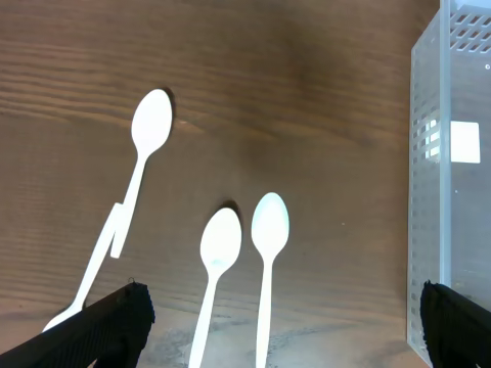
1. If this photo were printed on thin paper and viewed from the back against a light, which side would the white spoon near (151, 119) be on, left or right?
right
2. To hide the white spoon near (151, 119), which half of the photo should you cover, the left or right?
left
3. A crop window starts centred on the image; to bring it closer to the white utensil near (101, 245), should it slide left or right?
left
